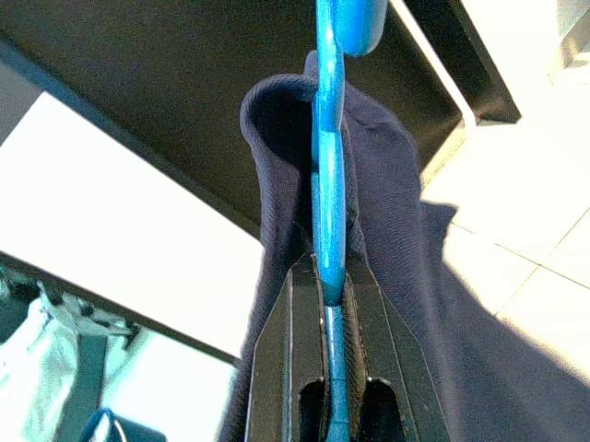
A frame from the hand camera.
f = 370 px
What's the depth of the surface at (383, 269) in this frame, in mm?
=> 116 mm
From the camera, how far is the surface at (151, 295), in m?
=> 0.892 m
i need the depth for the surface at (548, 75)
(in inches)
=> 45.8 in
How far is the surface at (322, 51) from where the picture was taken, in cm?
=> 8.3 cm
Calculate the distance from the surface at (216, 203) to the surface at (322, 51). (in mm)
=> 849 mm
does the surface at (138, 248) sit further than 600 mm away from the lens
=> yes
